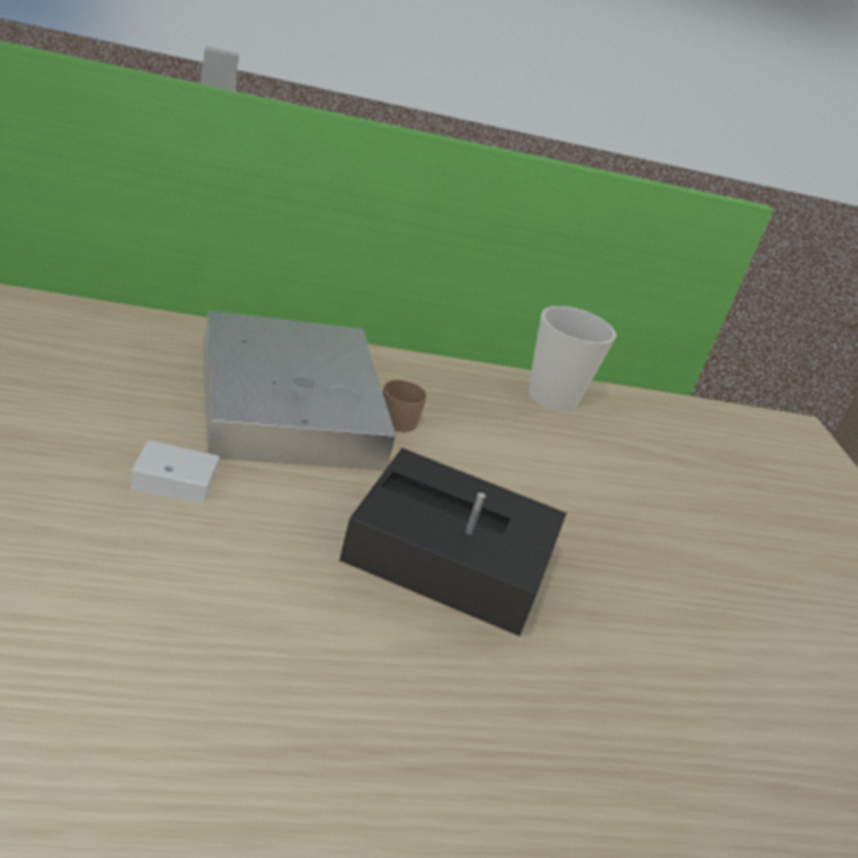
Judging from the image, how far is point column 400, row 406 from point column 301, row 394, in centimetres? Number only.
11.1
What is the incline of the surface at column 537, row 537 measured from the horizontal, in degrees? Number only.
0
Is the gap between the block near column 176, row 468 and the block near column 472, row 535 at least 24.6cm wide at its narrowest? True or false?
false
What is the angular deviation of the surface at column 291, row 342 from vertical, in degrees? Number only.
90
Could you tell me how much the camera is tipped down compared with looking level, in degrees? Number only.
31
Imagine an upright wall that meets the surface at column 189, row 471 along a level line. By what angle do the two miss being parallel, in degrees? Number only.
90
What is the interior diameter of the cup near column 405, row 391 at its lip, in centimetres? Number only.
4.5
